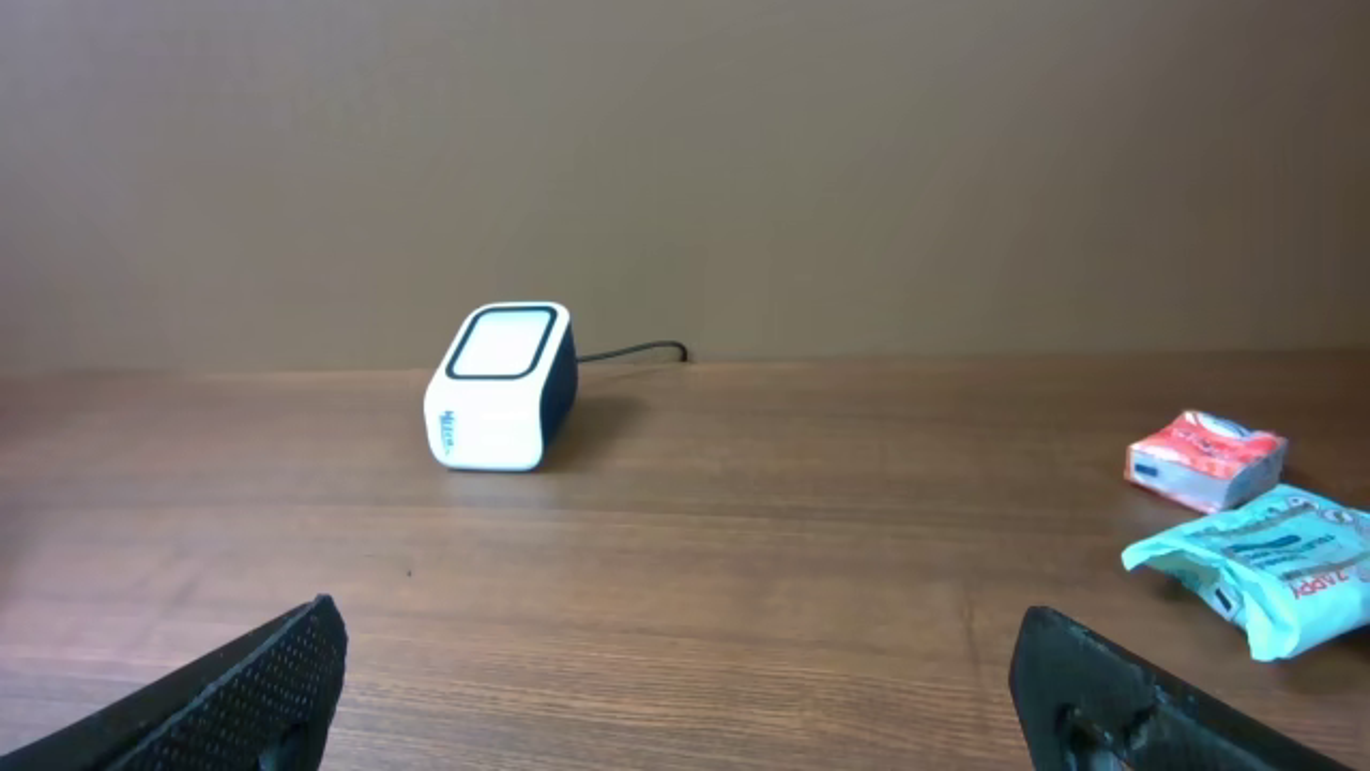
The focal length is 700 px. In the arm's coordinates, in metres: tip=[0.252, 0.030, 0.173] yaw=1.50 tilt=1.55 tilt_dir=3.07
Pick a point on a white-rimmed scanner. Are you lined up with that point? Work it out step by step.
White-rimmed scanner: pixel (501, 388)
Where the gripper would land if lowered straight down: below the image
Offset right in the image: about -0.135 m
Offset up in the image: about 0.361 m
Image right, in the arm's axes = (cos(yaw), sin(yaw)) = (cos(1.50), sin(1.50)) = (0.071, 0.997)
Image up, in the arm's axes = (-sin(yaw), cos(yaw)) = (-0.997, 0.071)
Move = offset right * image right + offset up * image up = -0.135 * (0.071, 0.997) + 0.361 * (-0.997, 0.071) = (-0.370, -0.109) m
New position = tip + move = (0.252, 0.030) + (-0.370, -0.109) = (-0.118, -0.079) m
Length of the move = sqrt((-0.370)^2 + (-0.109)^2) = 0.386 m
Lined up (within 0.02 m)? 0.386 >= 0.02, so no
